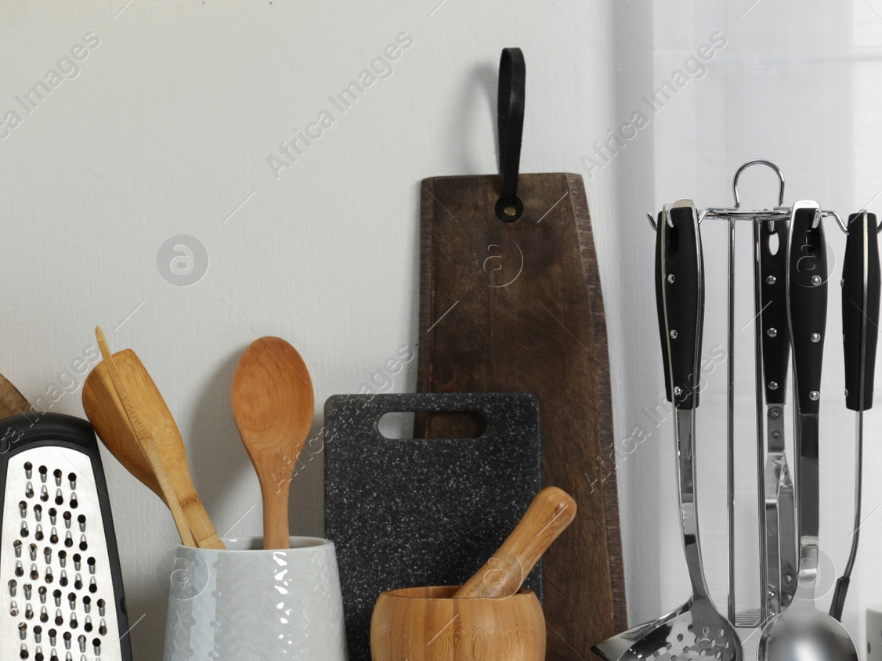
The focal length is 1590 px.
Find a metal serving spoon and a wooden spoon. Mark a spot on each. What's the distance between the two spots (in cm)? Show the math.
Metal serving spoon: at (803, 632), depth ≈ 92.9 cm
Wooden spoon: at (160, 444), depth ≈ 102.0 cm
Gap in the image plane ≈ 40.0 cm
Depth gap = 102.0 − 92.9 = 9.1 cm
Distance = √(gap in the image plane² + depth gap²) = √(40.0² + 9.1²) = 41.0 cm
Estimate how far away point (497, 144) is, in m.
1.092
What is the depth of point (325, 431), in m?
1.057
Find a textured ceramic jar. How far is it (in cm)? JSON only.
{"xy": [256, 657], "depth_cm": 96.9}
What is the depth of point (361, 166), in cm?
110.5
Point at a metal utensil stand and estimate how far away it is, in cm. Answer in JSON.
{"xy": [765, 555], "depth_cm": 97.9}
